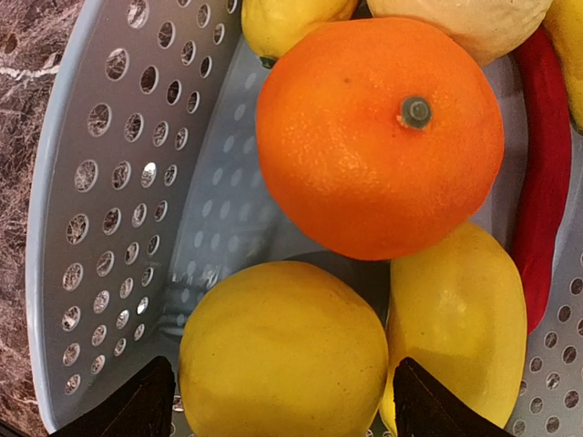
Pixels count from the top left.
- Which is the closer of the two, the spot at (401,29) or the spot at (395,262)? Reply in plain English.
- The spot at (401,29) is the nearer one.
- Which of the two, the spot at (145,167) or the spot at (111,110), is further from the camera? Reply in plain English.
- That's the spot at (145,167).
- Tell which is farther away: the spot at (302,401) or the spot at (28,187). Reply in plain English.
- It would be the spot at (28,187).
